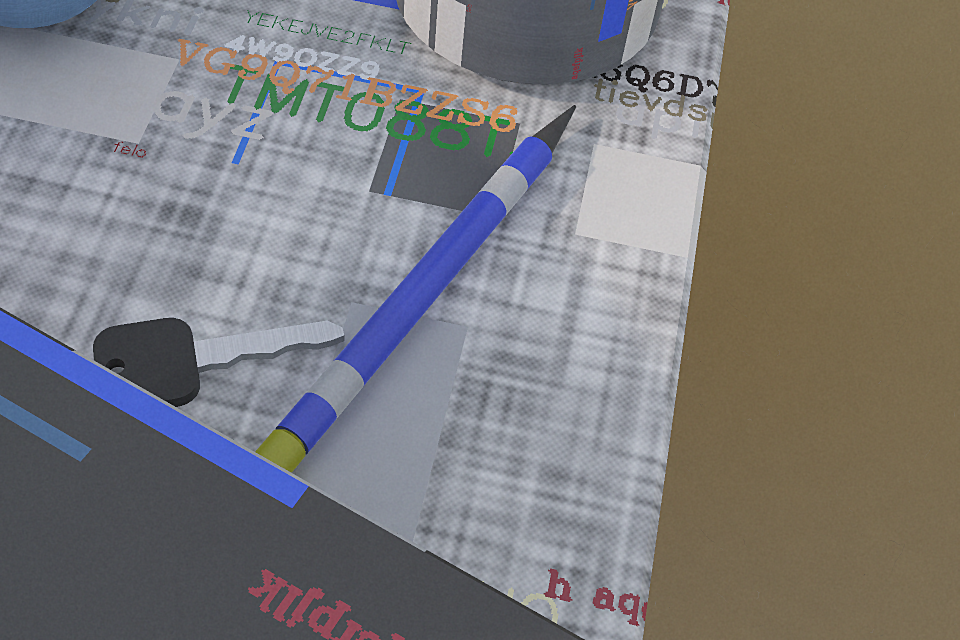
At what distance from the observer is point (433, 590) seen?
0.581 ft

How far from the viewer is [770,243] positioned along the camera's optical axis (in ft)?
3.692

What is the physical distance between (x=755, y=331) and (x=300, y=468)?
835mm

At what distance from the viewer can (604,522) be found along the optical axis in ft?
0.904

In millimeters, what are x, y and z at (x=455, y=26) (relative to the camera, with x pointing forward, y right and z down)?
(332, -6, -74)

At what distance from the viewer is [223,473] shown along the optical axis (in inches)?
7.27

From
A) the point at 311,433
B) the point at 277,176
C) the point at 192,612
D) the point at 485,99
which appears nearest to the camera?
the point at 192,612

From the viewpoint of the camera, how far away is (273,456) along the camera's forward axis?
10.57 inches

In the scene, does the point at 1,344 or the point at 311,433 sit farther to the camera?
the point at 311,433

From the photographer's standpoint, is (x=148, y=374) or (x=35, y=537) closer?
(x=35, y=537)

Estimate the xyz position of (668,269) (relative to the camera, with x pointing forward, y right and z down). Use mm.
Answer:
(316, 45, -12)

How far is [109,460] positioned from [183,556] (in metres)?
0.019

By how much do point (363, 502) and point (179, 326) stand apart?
5.9 cm

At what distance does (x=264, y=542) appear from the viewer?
0.588 feet

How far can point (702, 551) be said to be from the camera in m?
0.952

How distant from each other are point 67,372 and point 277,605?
4.9 centimetres

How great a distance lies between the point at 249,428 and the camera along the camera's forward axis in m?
0.282

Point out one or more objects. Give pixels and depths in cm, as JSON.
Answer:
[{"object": "key", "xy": [182, 358], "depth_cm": 28.7}]
